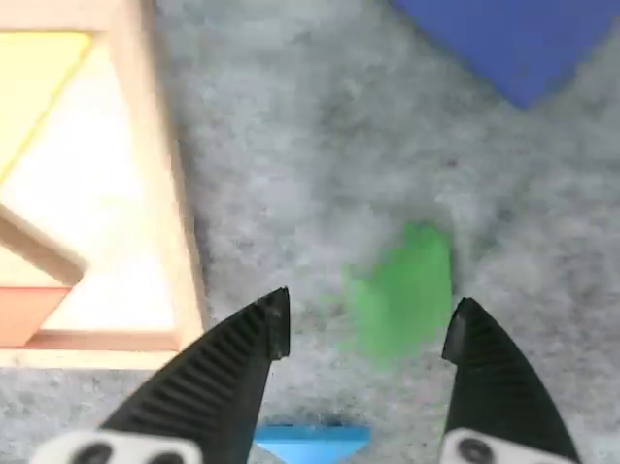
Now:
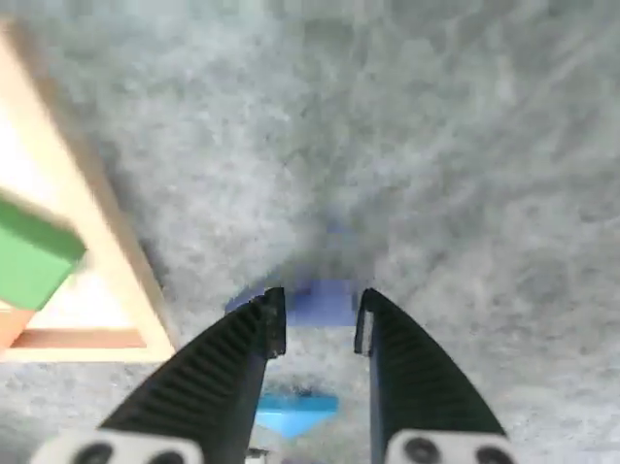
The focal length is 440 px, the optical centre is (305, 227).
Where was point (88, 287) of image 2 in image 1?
[132, 275]
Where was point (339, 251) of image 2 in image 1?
[388, 234]
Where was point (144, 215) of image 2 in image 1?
[206, 188]
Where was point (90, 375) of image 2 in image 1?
[105, 398]
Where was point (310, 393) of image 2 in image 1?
[339, 422]
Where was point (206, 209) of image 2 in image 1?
[266, 182]
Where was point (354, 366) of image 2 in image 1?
[389, 384]
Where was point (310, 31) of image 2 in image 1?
out of view
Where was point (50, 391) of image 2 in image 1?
[54, 423]
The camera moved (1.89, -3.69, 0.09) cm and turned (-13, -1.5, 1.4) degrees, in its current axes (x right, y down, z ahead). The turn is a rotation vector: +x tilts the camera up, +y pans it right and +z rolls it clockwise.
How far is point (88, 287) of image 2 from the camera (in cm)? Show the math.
In image 1: (132, 275)
Lens distortion: small
Without the rotation = (132, 275) rotated by (13, 1.5, -1.4) degrees = (145, 179)
Disparity in y = 179 − 287 = -108 px
Pixels from centre = 179 − 227 = -48 px
Depth = (focal length × move down − pixels from centre × move ahead) ÷ disparity = (440 × (-3.69) − (-48) × 0.09) ÷ (-108) = (-1623.6 − (-4.32)) ÷ (-108) = -1619.28 ÷ (-108) = 15.0 cm
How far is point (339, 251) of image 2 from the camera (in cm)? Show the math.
In image 1: (388, 234)
Lens distortion: small
Without the rotation = (388, 234) rotated by (13, 1.5, -1.4) degrees = (401, 130)
Disparity in y = 130 − 251 = -121 px
Pixels from centre = 130 − 227 = -97 px
Depth = (focal length × move down − pixels from centre × move ahead) ÷ disparity = (440 × (-3.69) − (-97) × 0.09) ÷ (-121) = (-1623.6 − (-8.73)) ÷ (-121) = -1614.87 ÷ (-121) = 13.3 cm
